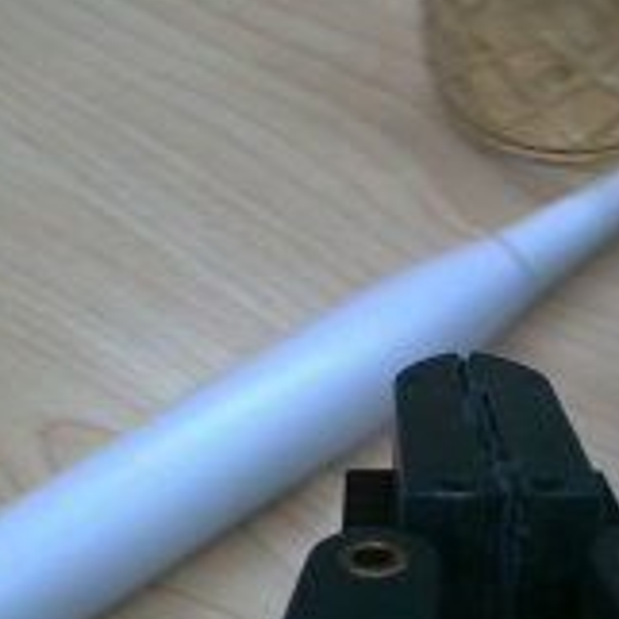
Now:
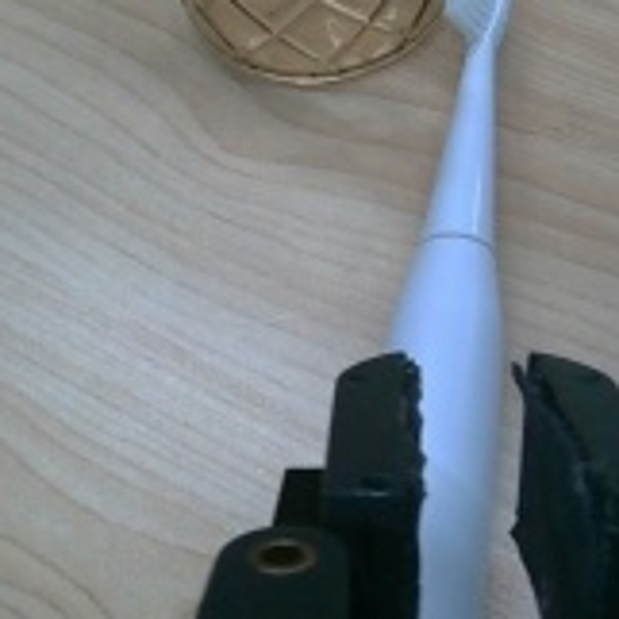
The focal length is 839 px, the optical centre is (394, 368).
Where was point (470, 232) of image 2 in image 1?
moved
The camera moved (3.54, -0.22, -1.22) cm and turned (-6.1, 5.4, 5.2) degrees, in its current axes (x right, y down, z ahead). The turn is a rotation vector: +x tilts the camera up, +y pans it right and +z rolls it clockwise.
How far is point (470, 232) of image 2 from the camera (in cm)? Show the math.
In image 1: it moved, so can't triangulate
Estimated depth ≈ 17.4 cm
